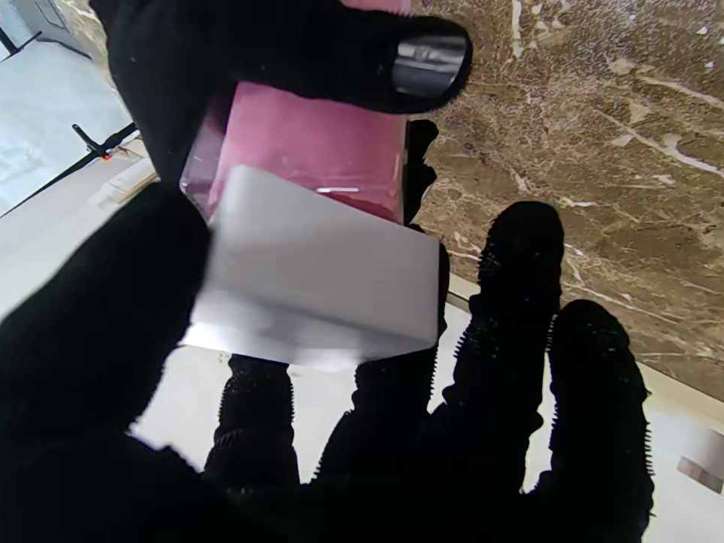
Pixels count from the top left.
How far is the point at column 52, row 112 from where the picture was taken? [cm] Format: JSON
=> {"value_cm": 198.1}
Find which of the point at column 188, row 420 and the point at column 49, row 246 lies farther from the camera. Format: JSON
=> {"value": "point at column 49, row 246"}
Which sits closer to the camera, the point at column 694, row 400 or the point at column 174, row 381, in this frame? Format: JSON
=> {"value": "point at column 694, row 400"}
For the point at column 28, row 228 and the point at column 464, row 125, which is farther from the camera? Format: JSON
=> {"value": "point at column 28, row 228"}
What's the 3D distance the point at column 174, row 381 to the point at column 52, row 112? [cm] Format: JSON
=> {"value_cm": 211.1}
